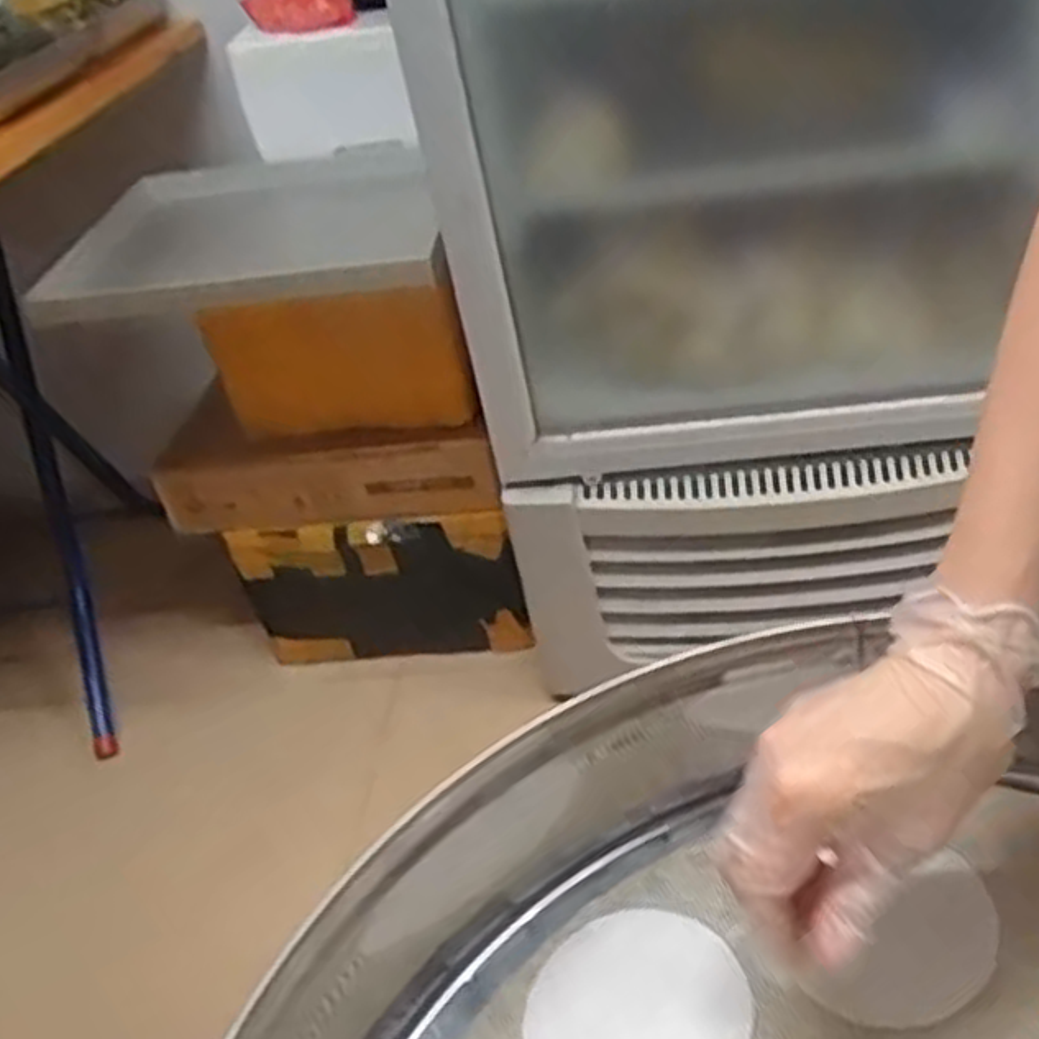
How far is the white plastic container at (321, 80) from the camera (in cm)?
126.0
